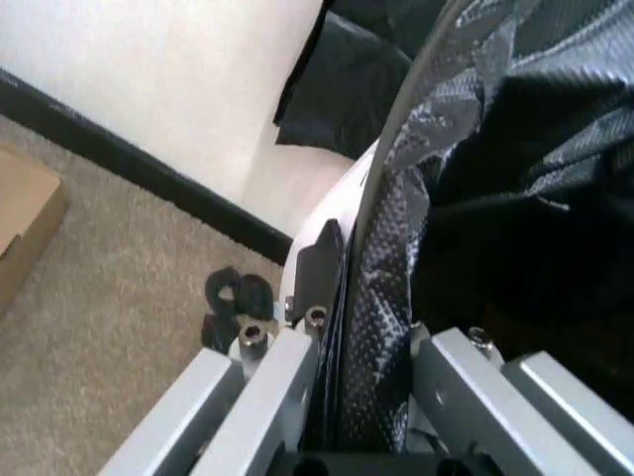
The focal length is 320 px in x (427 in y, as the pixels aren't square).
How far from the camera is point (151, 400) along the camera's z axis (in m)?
0.369

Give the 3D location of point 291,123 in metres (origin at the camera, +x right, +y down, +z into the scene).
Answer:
(-0.025, -0.091, 0.336)

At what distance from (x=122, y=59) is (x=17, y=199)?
0.513ft

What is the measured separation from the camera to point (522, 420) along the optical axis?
61 millimetres

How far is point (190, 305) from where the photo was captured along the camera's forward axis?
446mm

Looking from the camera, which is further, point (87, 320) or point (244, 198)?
point (244, 198)

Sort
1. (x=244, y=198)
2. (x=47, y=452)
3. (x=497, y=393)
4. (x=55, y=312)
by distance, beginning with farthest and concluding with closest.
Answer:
(x=244, y=198), (x=55, y=312), (x=47, y=452), (x=497, y=393)

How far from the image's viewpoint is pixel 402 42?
31.2 centimetres

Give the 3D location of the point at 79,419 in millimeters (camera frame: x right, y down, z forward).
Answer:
(-242, 138, 324)

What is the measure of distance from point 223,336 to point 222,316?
0.076 ft

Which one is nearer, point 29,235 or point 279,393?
point 279,393

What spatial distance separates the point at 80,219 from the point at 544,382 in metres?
0.490

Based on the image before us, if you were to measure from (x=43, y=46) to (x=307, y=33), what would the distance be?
302mm

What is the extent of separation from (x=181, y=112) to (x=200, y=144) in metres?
0.040

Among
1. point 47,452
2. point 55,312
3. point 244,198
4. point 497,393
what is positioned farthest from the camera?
point 244,198

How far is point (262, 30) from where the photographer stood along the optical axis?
1.141 ft

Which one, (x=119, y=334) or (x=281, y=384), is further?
(x=119, y=334)

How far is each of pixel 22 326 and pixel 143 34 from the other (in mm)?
265

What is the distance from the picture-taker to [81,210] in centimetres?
41.3

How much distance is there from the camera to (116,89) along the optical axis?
1.279ft

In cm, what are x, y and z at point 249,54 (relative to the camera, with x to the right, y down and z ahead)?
(-7.6, -15.8, 36.3)

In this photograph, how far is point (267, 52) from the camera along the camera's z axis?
1.186 feet

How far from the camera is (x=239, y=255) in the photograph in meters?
0.529
